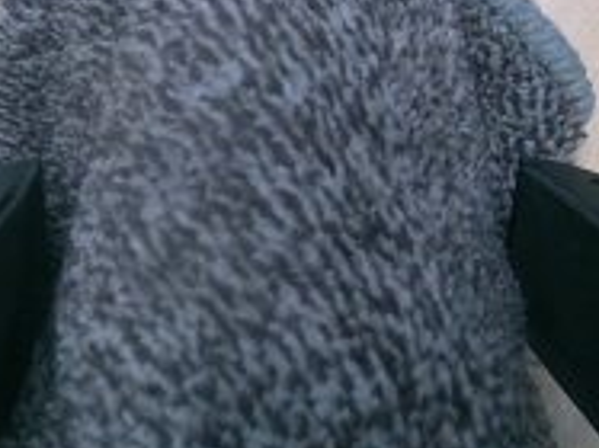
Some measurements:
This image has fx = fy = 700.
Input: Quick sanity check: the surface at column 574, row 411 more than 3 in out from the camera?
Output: Yes
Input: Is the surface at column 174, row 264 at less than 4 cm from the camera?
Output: No
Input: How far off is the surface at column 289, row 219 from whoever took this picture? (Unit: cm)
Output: 7.2 cm
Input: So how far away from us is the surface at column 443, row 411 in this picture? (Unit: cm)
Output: 7.0 cm
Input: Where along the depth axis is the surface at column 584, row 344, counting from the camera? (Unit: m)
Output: 0.088 m
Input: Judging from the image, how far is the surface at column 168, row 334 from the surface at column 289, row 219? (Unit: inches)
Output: 0.7 in
